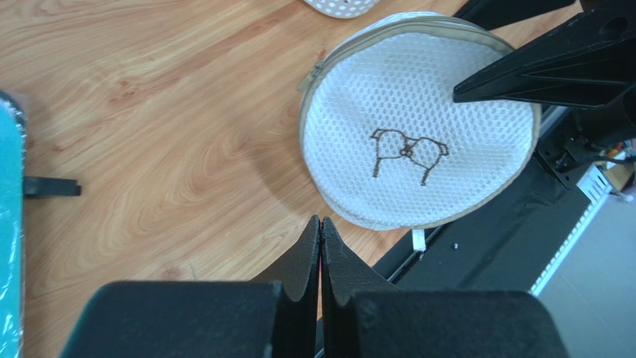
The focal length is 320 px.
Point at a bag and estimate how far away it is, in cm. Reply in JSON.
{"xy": [414, 155], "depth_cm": 23.0}
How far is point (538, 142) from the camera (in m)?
0.402
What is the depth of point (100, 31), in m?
0.295
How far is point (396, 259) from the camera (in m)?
0.331
